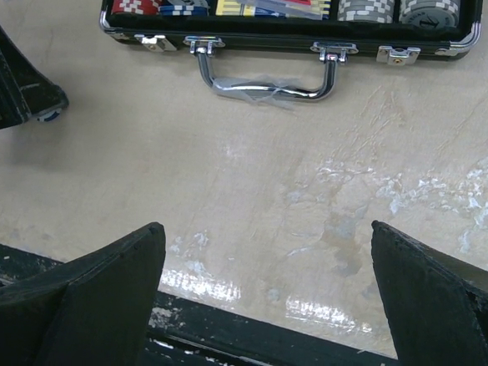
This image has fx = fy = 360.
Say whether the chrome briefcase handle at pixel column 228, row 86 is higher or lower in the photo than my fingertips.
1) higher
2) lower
1
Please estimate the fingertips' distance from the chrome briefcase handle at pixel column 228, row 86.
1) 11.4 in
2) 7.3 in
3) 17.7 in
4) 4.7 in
2
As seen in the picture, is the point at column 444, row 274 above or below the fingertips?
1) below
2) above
1
